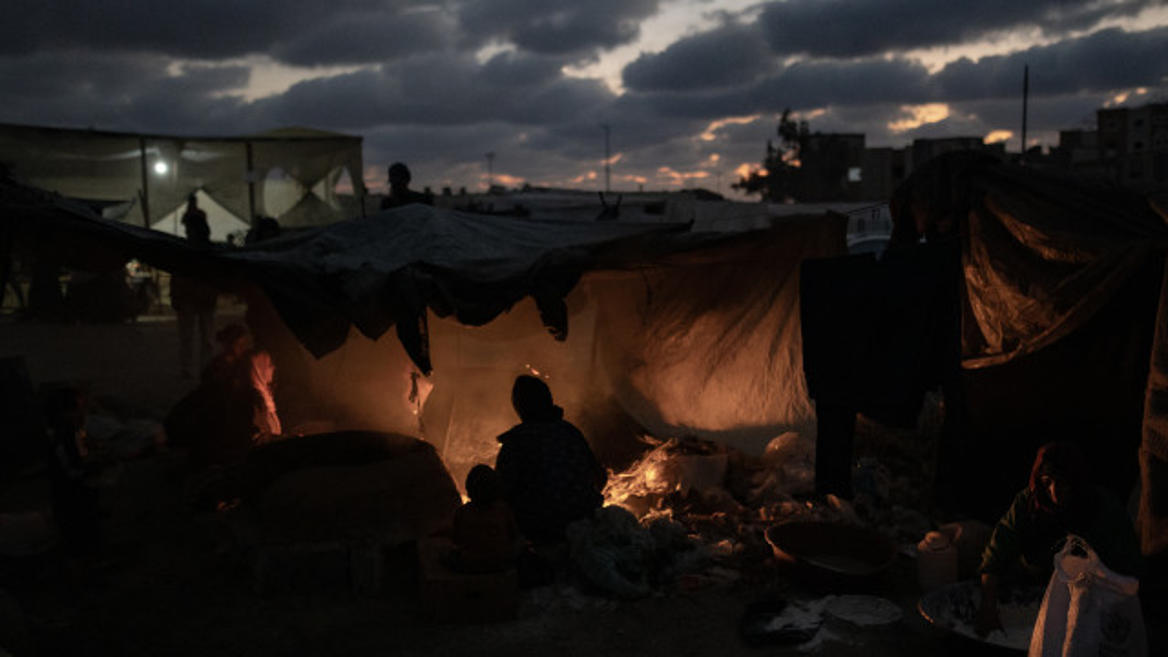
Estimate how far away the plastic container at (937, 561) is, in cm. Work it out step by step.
Endpoints: (936, 530), (936, 589)
Physical size ~ 30.9 cm
Size in the image = 589 - 530 = 59 px
Focal length ~ 830 px
Distance = focal length * physical size / size in the image = 830 * 30.9 / 59 = 434.7 cm
